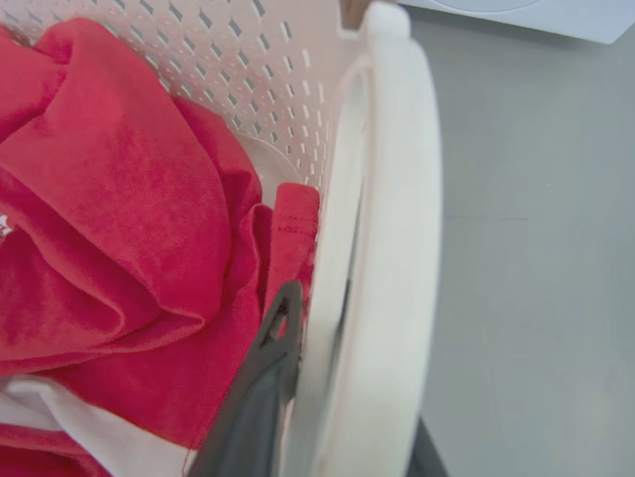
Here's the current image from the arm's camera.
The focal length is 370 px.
How much distance separates the camera from point [571, 123]? Answer: 9.0 inches.
Find the depth of point [618, 261]. Answer: Depth: 8.5 inches.
If you stretched a string from point [571, 123] straight to point [593, 77], how long would it be? Answer: That's roughly 1.3 inches.
